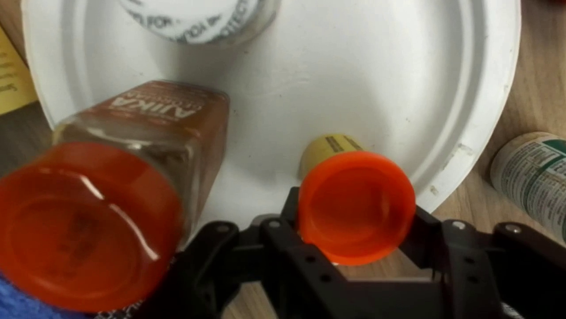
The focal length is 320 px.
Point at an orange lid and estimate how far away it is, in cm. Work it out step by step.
Pixel: (356, 193)
Endpoints: (298, 208), (415, 208)
Size in the image = 415 - 298 = 117 px
Actual size ≈ 4.9 cm
Distance from the camera = focal length × actual size / size in the image = 320 × 4.9 / 117 = 13.4 cm
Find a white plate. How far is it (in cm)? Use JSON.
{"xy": [388, 71], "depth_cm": 16.5}
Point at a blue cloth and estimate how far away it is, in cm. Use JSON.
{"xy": [14, 298], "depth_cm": 12.1}
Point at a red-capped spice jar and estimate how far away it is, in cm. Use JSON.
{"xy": [103, 202], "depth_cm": 7.4}
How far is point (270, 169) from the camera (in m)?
0.187
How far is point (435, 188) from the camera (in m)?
0.171
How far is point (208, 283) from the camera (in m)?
0.095
